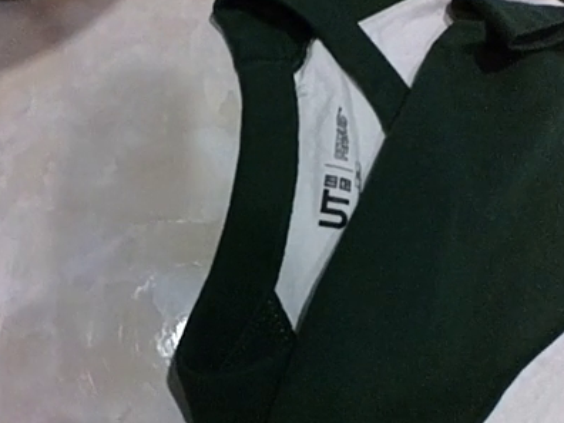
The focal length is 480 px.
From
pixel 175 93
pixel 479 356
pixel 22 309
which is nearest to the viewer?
pixel 22 309

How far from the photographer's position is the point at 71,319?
5.80 inches

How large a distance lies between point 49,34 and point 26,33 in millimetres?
11

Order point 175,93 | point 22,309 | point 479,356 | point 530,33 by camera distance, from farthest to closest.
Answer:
1. point 530,33
2. point 175,93
3. point 479,356
4. point 22,309

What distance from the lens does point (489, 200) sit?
204 mm

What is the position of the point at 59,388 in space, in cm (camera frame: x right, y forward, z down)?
(-7.2, 13.7, 5.6)

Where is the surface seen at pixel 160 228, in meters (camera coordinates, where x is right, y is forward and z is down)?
(-0.043, 0.168, 0.006)

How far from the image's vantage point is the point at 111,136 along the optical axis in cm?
17.8

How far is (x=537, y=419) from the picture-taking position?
0.171 m

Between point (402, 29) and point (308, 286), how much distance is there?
153mm

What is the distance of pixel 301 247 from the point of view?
180 mm

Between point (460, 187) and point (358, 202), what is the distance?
0.052m

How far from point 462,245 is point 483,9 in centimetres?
13.6

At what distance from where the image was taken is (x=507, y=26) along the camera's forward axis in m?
0.224

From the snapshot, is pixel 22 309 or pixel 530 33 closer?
pixel 22 309

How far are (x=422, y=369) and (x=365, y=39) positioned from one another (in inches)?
6.05

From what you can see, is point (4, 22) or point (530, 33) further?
point (530, 33)

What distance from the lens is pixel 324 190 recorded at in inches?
7.40

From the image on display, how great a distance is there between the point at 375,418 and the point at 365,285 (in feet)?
0.154

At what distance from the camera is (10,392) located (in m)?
0.132

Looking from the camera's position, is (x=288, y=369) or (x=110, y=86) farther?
(x=110, y=86)

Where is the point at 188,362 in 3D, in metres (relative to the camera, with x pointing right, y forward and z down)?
(-0.030, 0.146, 0.048)

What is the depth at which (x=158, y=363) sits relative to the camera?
0.150 m
